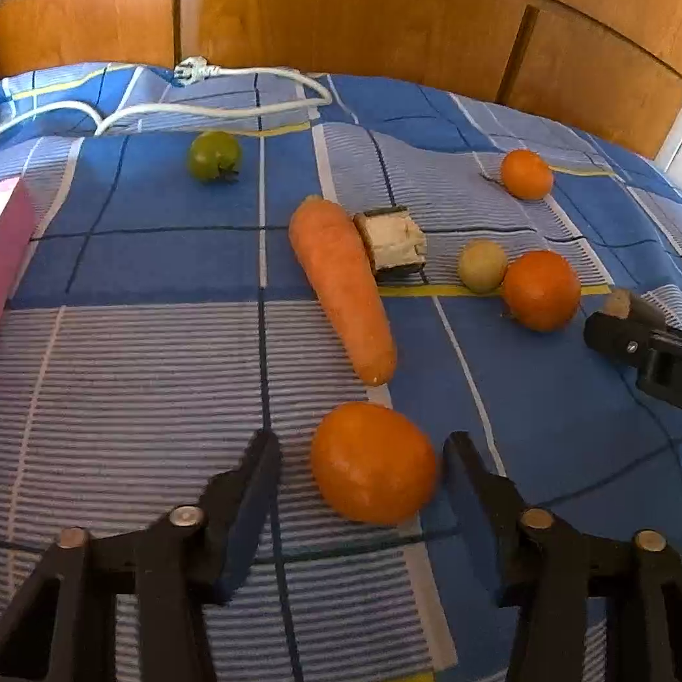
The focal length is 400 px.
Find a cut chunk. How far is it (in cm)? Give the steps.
Location: (391, 242)
Edges: (381, 208), (405, 270)
Size in the image = sqrt((405 - 381)**2 + (270 - 208)**2) = 66 px
Real size ~ 3.0 cm
Depth = focal length * real size / size in the image = 400 * 3.0 / 66 = 18.2 cm
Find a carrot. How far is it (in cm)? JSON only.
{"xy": [342, 285], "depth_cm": 15.4}
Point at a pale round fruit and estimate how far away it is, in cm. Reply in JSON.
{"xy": [482, 266], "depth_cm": 18.3}
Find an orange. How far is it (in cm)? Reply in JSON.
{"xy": [373, 461], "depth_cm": 10.4}
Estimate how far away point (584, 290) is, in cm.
21.4
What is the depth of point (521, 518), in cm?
7.4
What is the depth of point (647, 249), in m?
0.257
